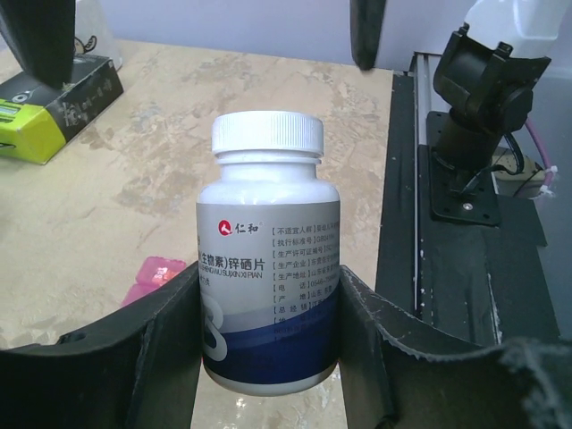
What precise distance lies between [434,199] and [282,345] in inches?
12.71

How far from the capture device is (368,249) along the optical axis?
0.35 meters

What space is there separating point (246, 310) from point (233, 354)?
0.01m

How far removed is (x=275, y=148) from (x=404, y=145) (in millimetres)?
394

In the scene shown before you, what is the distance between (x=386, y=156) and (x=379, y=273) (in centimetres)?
17.7

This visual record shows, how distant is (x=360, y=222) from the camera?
0.37 meters

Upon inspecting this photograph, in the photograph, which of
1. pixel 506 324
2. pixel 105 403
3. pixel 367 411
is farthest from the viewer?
pixel 506 324

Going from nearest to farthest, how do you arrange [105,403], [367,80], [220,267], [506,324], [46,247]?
[105,403], [220,267], [506,324], [46,247], [367,80]

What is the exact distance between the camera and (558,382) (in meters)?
0.03

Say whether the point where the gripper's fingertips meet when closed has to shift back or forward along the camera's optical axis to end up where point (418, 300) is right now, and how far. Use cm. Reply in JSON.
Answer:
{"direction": "forward", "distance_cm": 16.4}

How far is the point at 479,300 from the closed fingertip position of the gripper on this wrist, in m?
0.24

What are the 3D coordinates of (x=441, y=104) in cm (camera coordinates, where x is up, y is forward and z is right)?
(17.0, 52.0, 22.6)

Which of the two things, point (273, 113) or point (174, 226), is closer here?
point (273, 113)

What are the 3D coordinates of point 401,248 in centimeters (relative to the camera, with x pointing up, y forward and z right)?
(-3.2, 35.2, 11.1)

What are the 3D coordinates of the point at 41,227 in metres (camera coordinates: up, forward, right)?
(-0.011, 0.365, -0.265)

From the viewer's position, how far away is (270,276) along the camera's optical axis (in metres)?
0.10

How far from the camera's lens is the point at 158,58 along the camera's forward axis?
61.5cm

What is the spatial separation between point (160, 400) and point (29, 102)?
0.48 meters

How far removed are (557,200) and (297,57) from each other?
49.2 centimetres

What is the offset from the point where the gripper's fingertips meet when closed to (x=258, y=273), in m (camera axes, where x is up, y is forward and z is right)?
(0.007, -0.044, -0.002)

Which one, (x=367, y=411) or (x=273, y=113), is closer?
(x=367, y=411)

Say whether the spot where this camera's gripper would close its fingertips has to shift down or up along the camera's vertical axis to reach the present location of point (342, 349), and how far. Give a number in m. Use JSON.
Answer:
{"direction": "down", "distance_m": 0.021}

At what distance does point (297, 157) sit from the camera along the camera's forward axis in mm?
111

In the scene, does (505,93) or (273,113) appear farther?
(505,93)

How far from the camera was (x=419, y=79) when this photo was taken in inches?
22.34

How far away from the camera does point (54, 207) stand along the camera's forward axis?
383mm

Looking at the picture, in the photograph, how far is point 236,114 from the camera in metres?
0.11
